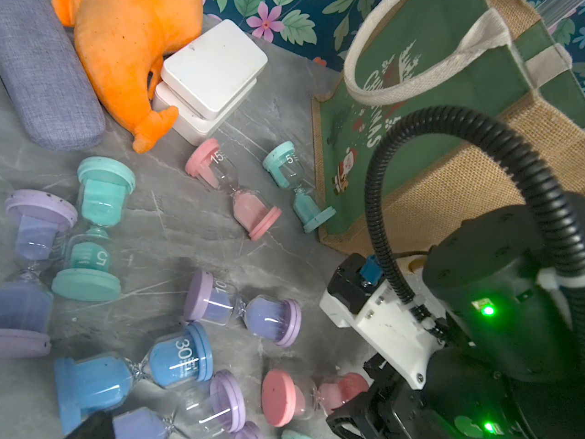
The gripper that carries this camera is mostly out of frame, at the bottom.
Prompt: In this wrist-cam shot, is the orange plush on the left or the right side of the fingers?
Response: left

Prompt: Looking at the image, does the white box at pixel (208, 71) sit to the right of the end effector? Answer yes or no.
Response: no

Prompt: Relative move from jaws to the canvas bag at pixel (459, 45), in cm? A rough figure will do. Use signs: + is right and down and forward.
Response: 16, -12, 24

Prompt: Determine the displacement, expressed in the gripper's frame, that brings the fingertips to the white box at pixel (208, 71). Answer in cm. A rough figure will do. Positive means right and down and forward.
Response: -6, -10, 30

